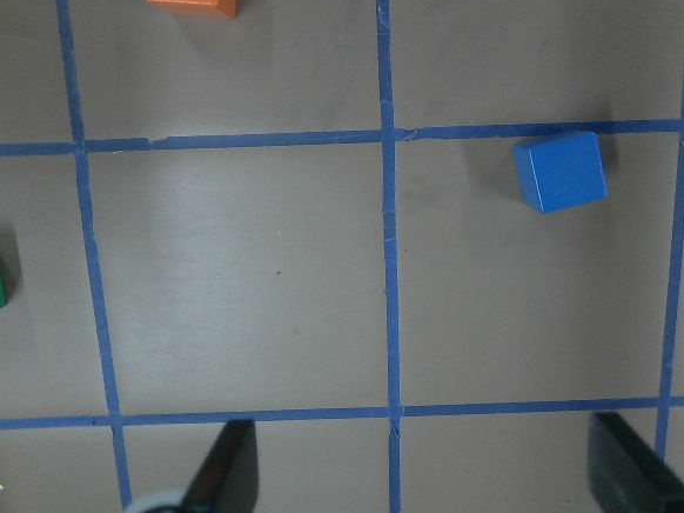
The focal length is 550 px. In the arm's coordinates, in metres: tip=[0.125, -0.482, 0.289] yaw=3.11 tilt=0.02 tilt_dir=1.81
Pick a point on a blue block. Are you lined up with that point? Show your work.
Blue block: pixel (560, 168)
Where the gripper would land: (392, 254)
Gap right in the image ≈ 0.120 m
Gap up in the image ≈ 0.069 m
Image right, in the arm's axes = (cos(yaw), sin(yaw)) = (cos(3.11), sin(3.11)) = (-1.000, 0.032)
Image up, in the arm's axes = (-sin(yaw), cos(yaw)) = (-0.032, -1.000)
Move = gap right × image right + gap up × image up = 0.120 × (-1.000, 0.032) + 0.069 × (-0.032, -1.000) = (-0.122, -0.065) m
New position = tip + move = (0.125, -0.482) + (-0.122, -0.065) = (0.003, -0.547) m
Length of the move = √((-0.122)² + (-0.065)²) = 0.138 m
Lined up (within 0.02 m)? 0.138 ≥ 0.02, so no
